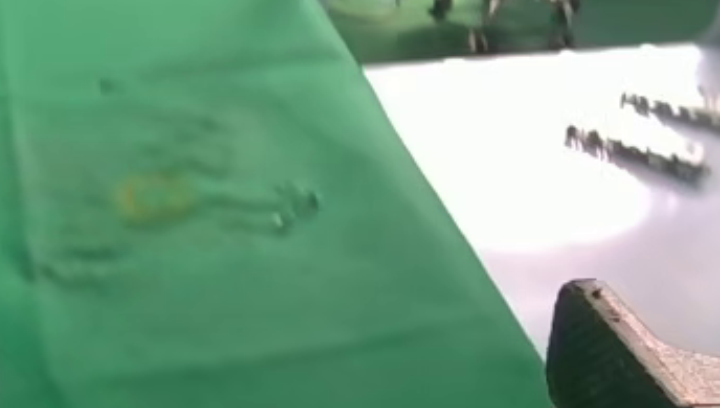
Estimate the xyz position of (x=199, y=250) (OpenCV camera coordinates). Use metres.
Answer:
(-0.091, 0.026, 0.506)

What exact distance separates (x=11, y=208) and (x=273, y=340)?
176 millimetres

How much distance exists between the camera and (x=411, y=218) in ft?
1.814

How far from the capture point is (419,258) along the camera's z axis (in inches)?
20.80

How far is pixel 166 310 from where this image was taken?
467mm

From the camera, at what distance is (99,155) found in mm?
555

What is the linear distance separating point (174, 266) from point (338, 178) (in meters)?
0.128

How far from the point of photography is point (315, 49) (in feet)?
2.247

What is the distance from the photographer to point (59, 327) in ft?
1.464

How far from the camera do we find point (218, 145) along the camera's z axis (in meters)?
0.580

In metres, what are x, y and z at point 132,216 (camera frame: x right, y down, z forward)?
(-0.132, 0.007, 0.517)

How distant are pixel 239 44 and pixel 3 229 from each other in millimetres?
250

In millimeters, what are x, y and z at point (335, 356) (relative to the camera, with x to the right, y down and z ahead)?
(-13, 78, 463)

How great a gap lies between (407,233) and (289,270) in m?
0.079

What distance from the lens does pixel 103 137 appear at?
22.45 inches

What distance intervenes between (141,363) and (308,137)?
0.217 meters

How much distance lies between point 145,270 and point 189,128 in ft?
0.439

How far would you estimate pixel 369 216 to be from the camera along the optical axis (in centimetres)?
54.9
